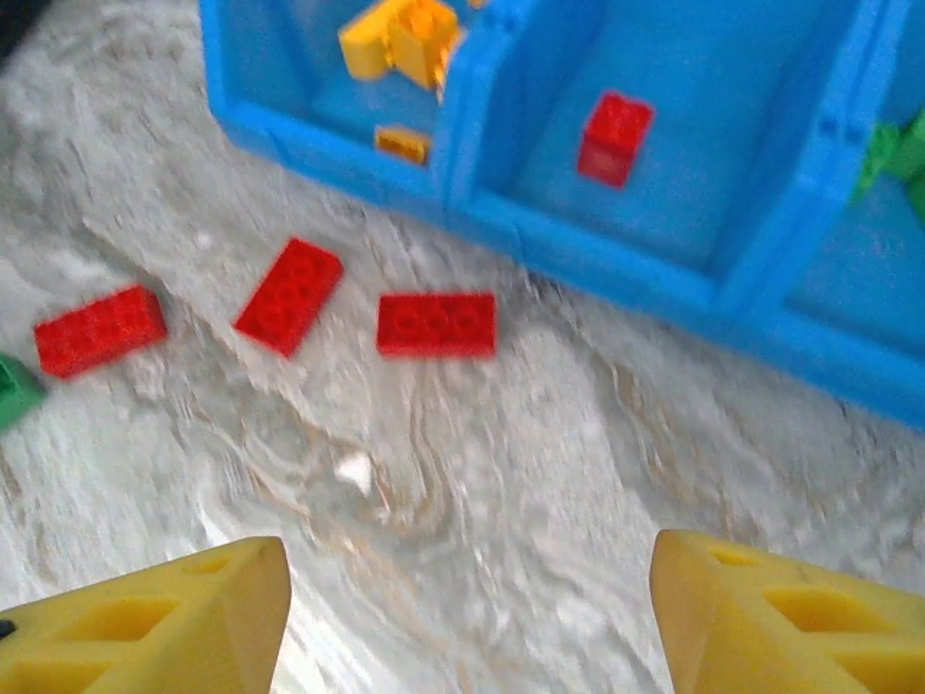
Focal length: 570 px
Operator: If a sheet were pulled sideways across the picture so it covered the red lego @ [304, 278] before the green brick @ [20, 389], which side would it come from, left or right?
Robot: Right.
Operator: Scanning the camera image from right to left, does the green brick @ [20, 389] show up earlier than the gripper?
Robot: No.
